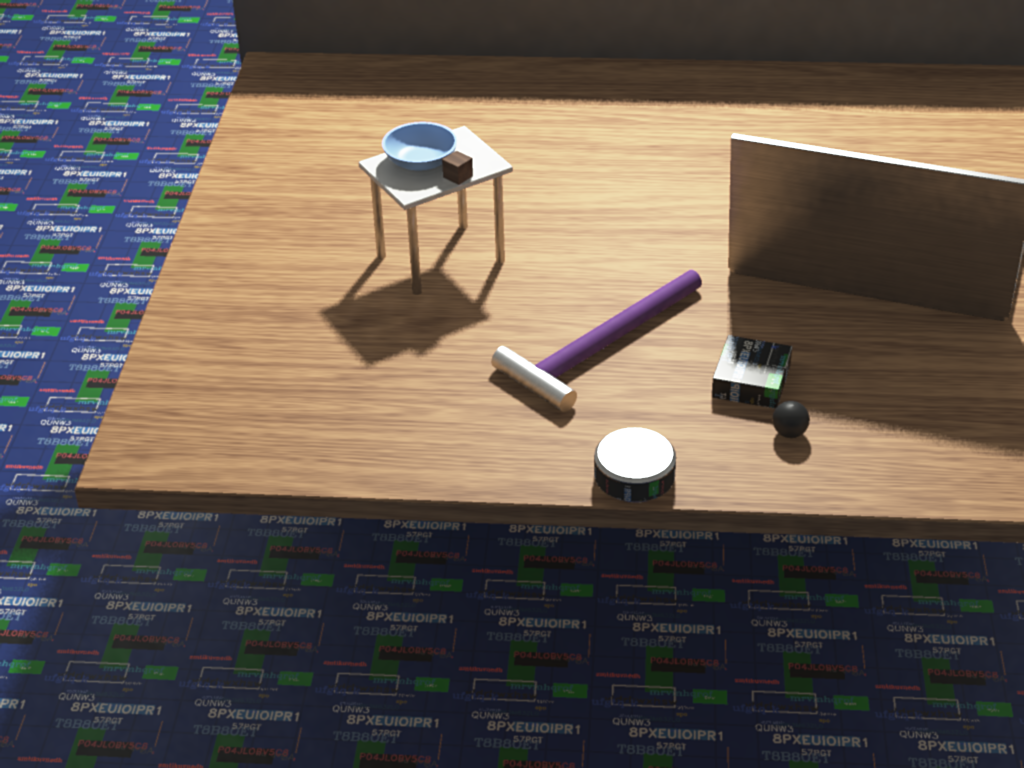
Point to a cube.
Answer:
(457,167)

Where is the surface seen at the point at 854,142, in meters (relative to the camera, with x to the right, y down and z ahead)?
(0.457, -0.322, 2.354)

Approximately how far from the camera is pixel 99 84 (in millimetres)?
3770

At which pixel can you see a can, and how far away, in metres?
[634,465], 1.815 metres

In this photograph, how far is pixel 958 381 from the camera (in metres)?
1.963

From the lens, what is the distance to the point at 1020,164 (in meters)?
2.303

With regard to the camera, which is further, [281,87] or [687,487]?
[281,87]

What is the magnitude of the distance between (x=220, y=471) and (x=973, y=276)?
872 mm

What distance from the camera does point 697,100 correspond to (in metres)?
2.448

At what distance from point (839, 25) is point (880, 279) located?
1.885 ft

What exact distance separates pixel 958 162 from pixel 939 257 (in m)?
0.354

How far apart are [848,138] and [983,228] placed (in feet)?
1.462

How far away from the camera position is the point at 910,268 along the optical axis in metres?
2.030

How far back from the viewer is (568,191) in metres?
2.278

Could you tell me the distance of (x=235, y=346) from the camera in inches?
80.38

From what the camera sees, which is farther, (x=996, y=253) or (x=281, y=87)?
(x=281, y=87)

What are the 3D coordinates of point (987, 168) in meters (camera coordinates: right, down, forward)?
(0.619, -0.280, 2.298)

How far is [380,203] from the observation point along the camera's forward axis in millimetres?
2122

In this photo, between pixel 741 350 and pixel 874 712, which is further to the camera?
pixel 874 712
